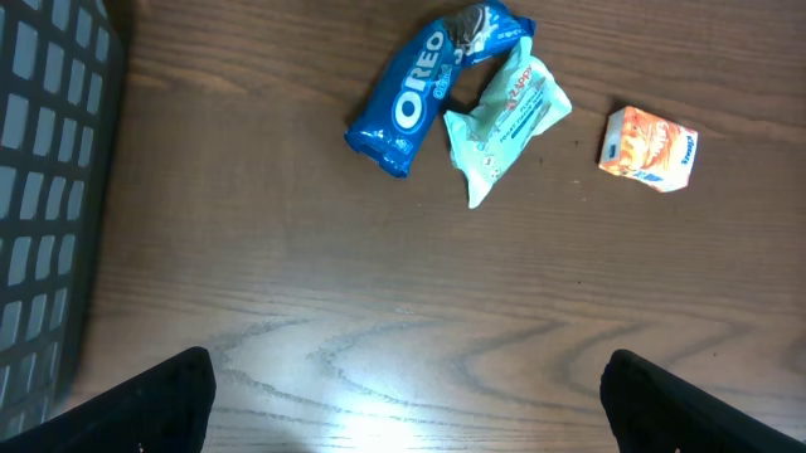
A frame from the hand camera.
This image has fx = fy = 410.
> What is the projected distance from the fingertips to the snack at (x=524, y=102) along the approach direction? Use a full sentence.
For the fingertips to be even with the snack at (x=524, y=102), the arm must advance 25.3 cm.
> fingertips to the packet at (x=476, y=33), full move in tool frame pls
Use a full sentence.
My fingers reach the packet at (x=476, y=33) once I move 5.4 cm to the right, 6.8 cm up and 27.8 cm forward.
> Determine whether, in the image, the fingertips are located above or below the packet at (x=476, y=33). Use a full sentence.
In the image, the fingertips are below the packet at (x=476, y=33).
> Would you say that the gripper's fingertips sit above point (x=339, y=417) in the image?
Yes.
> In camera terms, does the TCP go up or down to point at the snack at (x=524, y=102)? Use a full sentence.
Aiming the end effector at the snack at (x=524, y=102) requires, in the camera image, a move up.
